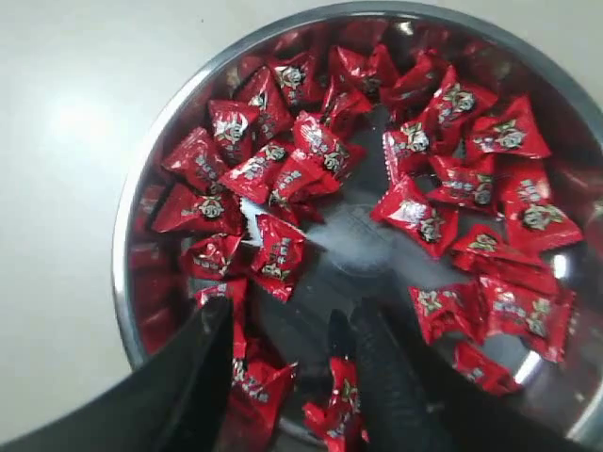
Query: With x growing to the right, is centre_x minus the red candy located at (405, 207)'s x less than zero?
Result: Yes
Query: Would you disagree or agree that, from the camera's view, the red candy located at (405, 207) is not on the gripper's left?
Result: Agree
